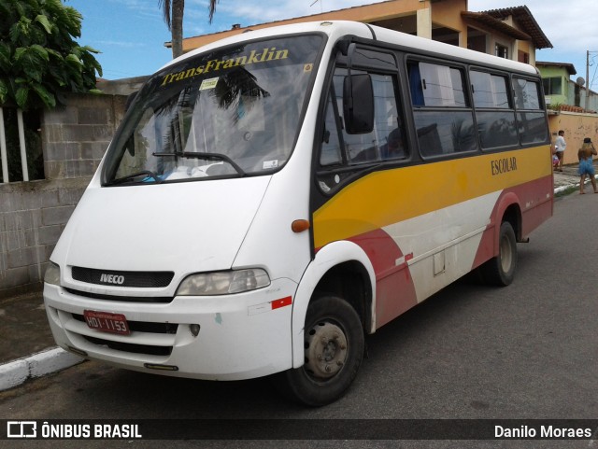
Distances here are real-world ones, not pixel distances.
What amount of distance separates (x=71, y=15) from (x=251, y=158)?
4.68 meters

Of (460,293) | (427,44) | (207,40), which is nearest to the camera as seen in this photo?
(427,44)

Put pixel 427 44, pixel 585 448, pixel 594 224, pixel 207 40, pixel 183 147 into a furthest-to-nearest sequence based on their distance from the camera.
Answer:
pixel 207 40, pixel 594 224, pixel 427 44, pixel 183 147, pixel 585 448

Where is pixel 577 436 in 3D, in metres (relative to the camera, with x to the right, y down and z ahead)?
(1.57, 1.20, 3.24)

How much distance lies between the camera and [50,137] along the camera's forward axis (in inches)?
256

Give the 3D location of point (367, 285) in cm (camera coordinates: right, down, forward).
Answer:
(48, 42, 398)

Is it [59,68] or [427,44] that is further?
[59,68]

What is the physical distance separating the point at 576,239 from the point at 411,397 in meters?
6.85

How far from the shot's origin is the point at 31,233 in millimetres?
6273

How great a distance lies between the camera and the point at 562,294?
6.17 m

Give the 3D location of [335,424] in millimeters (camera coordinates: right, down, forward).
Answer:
(222, 1201, 3449)

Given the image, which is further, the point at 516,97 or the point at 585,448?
the point at 516,97

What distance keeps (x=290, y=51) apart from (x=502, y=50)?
77.1ft

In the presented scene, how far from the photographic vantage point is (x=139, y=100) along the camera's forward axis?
4.55m

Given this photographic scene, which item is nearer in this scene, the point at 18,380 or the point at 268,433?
the point at 268,433

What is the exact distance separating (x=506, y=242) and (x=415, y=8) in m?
13.0

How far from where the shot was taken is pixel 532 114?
7.67m

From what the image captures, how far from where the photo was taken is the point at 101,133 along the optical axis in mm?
6996

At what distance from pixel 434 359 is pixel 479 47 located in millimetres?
22252

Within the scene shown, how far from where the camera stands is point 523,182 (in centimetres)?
713

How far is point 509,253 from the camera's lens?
22.3ft

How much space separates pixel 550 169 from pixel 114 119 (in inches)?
236

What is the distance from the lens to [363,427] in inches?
134
